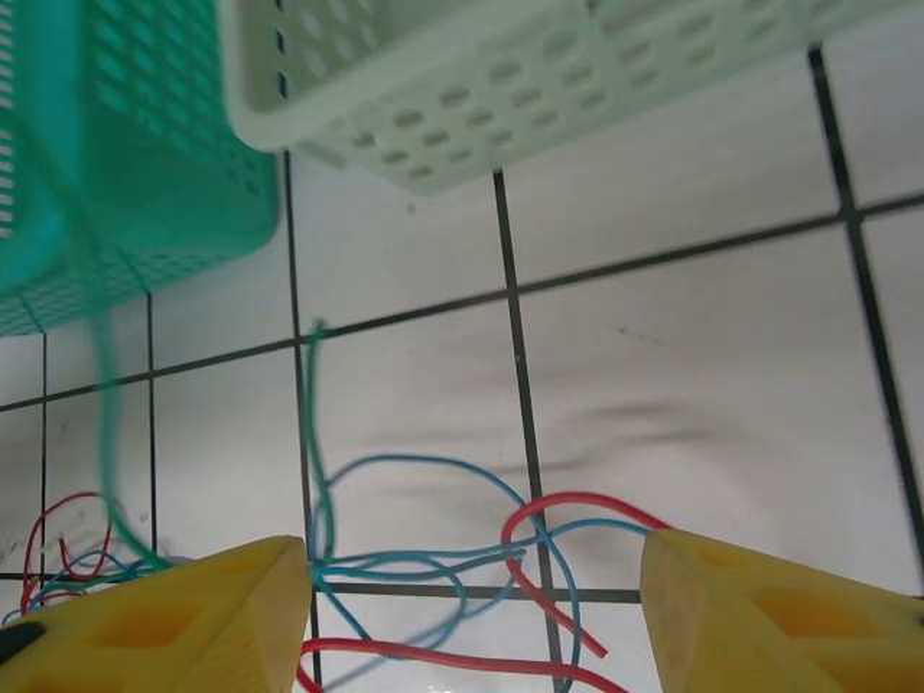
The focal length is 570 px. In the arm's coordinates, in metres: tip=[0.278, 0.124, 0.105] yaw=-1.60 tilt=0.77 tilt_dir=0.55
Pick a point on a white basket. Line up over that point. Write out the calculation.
White basket: pixel (430, 94)
Going straight down, the gripper lands at: (616, 506)
Offset right in the picture: about -0.024 m
Offset up in the picture: about 0.107 m
Picture right, in the arm's axes = (cos(yaw), sin(yaw)) = (cos(-1.60), sin(-1.60)) = (-0.029, -1.000)
Picture up, in the arm's axes = (-sin(yaw), cos(yaw)) = (1.000, -0.029)
Move = offset right * picture right + offset up * picture up = -0.024 * (-0.029, -1.000) + 0.107 * (1.000, -0.029) = (0.108, 0.021) m
New position = tip + move = (0.278, 0.124) + (0.108, 0.021) = (0.386, 0.145) m
Distance to move = sqrt(0.108^2 + 0.021^2) = 0.110 m
Lined up before the move (within 0.02 m)? 0.110 >= 0.02, so no
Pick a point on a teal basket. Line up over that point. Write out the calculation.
Teal basket: pixel (110, 83)
Going straight down, the gripper lands at: (616, 506)
Offset right in the picture: about -0.110 m
Offset up in the picture: about 0.121 m
Picture right, in the arm's axes = (cos(yaw), sin(yaw)) = (cos(-1.60), sin(-1.60)) = (-0.029, -1.000)
Picture up, in the arm's axes = (-sin(yaw), cos(yaw)) = (1.000, -0.029)
Move = offset right * picture right + offset up * picture up = -0.110 * (-0.029, -1.000) + 0.121 * (1.000, -0.029) = (0.124, 0.106) m
New position = tip + move = (0.278, 0.124) + (0.124, 0.106) = (0.402, 0.230) m
Distance to move = sqrt(0.124^2 + 0.106^2) = 0.163 m
Lined up before the move (within 0.02 m)? 0.163 >= 0.02, so no
